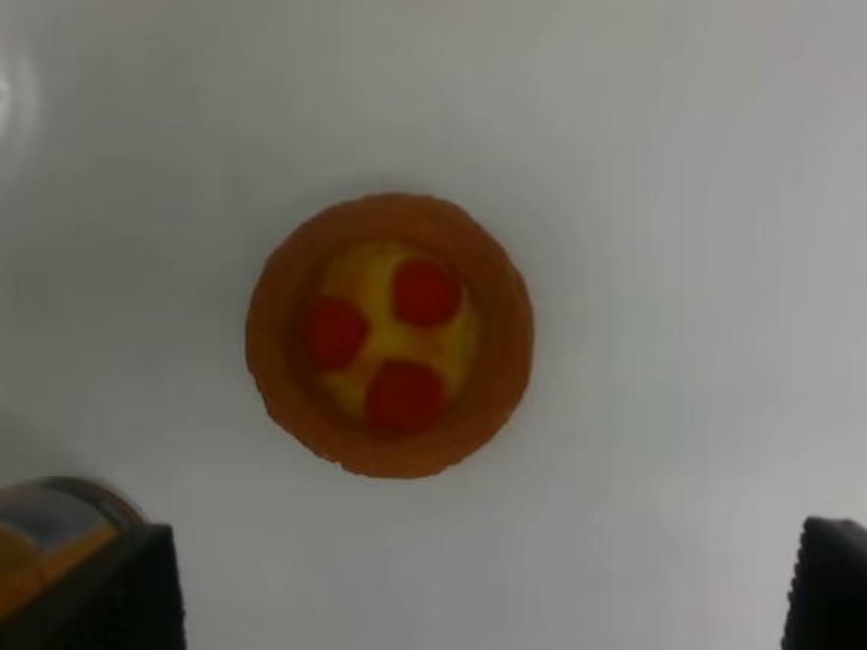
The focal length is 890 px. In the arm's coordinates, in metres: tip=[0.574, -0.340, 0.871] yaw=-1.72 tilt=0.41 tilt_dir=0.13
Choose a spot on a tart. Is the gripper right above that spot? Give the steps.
Tart: pixel (390, 335)
Where the gripper would land: (544, 469)
Offset right in the image ≈ -0.037 m
Offset up in the image ≈ 0.037 m
Image right, in the arm's axes = (cos(yaw), sin(yaw)) = (cos(-1.72), sin(-1.72)) = (-0.149, -0.989)
Image up, in the arm's axes = (-sin(yaw), cos(yaw)) = (0.989, -0.149)
Move = offset right * image right + offset up * image up = -0.037 * (-0.149, -0.989) + 0.037 * (0.989, -0.149) = (0.042, 0.031) m
New position = tip + move = (0.574, -0.340) + (0.042, 0.031) = (0.616, -0.309) m
Distance to move = sqrt(0.042^2 + 0.031^2) = 0.052 m
Lined up (within 0.02 m)? 0.052 >= 0.02, so no
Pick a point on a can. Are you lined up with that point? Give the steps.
Can: pixel (45, 540)
Where the gripper would land: (544, 469)
Offset right in the image ≈ -0.119 m
Offset up in the image ≈ -0.013 m
Image right, in the arm's axes = (cos(yaw), sin(yaw)) = (cos(-1.72), sin(-1.72)) = (-0.149, -0.989)
Image up, in the arm's axes = (-sin(yaw), cos(yaw)) = (0.989, -0.149)
Move = offset right * image right + offset up * image up = -0.119 * (-0.149, -0.989) + (-0.013) * (0.989, -0.149) = (0.005, 0.120) m
New position = tip + move = (0.574, -0.340) + (0.005, 0.120) = (0.579, -0.220) m
Distance to move = sqrt(0.005^2 + 0.120^2) = 0.120 m
Lined up (within 0.02 m)? 0.120 >= 0.02, so no
